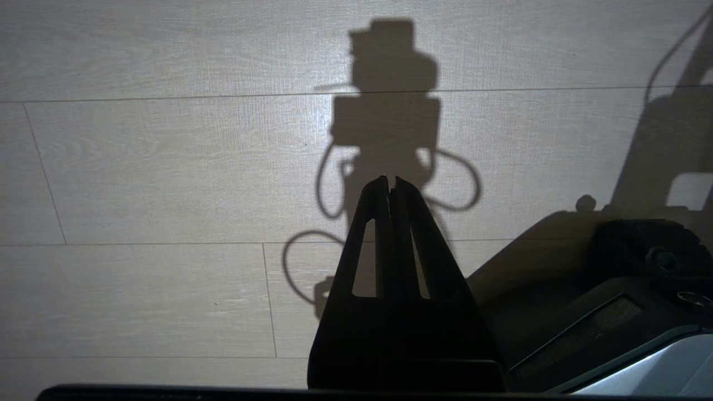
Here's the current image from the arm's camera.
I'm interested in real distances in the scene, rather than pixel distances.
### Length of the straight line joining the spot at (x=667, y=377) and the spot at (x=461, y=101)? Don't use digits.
thirty-three centimetres

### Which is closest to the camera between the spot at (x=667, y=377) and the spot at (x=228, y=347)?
the spot at (x=667, y=377)

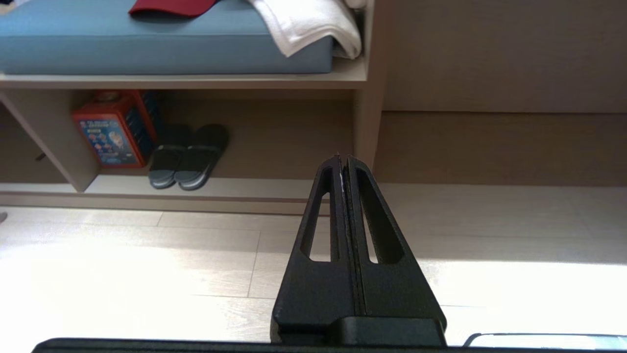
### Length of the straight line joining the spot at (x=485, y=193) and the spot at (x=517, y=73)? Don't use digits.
forty-six centimetres

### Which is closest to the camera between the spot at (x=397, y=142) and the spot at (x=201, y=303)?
the spot at (x=201, y=303)

